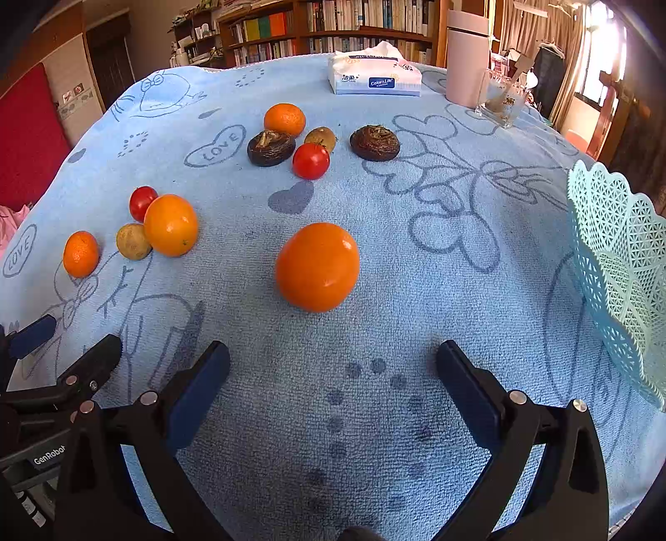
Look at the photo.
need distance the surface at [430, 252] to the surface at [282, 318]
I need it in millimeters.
88
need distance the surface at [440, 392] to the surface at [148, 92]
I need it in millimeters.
563
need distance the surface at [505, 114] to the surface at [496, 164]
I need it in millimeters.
149
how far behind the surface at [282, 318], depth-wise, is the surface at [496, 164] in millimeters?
73
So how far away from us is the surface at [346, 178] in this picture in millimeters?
179
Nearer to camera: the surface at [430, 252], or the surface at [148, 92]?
surface at [430, 252]
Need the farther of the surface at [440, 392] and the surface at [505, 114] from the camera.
surface at [505, 114]
